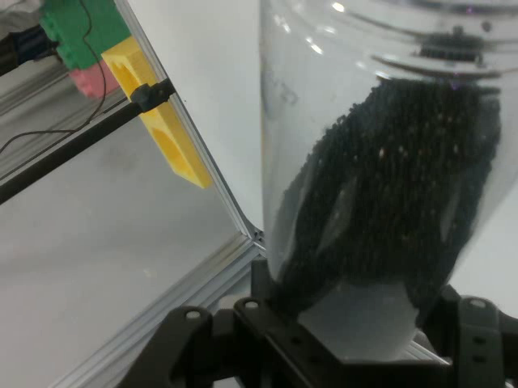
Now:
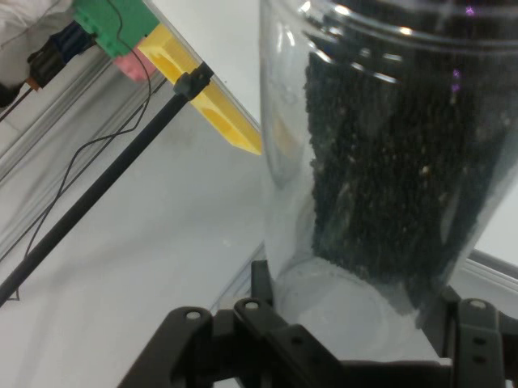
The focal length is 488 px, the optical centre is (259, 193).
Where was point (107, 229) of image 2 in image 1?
[18, 238]
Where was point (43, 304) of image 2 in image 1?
out of view
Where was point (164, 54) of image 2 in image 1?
[127, 65]
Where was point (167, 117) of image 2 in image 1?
[116, 123]
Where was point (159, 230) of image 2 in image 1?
[76, 248]
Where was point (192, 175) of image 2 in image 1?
[125, 199]
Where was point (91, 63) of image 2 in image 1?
[43, 73]
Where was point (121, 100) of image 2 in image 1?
[66, 113]
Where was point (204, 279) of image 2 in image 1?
[113, 307]
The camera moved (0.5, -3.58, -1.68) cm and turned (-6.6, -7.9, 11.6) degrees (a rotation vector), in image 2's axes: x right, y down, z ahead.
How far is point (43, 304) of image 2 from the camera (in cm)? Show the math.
Match in image 1: out of view, so can't triangulate
Depth by eye: about 141.0 cm
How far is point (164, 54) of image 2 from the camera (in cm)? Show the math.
Match in image 1: (127, 65)
Lens distortion: small
Without the rotation = (127, 65) rotated by (6.6, 7.9, -11.6) degrees = (165, 31)
Shift in y = 31 - 54 = -23 px
Pixels from centre = 31 - 193 = -162 px
Depth = (focal length * move down - pixels from centre * move ahead) / shift = (488 * (-3.58) - (-162) * (-1.68)) / (-23) = (-1747.04 - 272.16) / (-23) = -2019.2 / (-23) = 87.8 cm
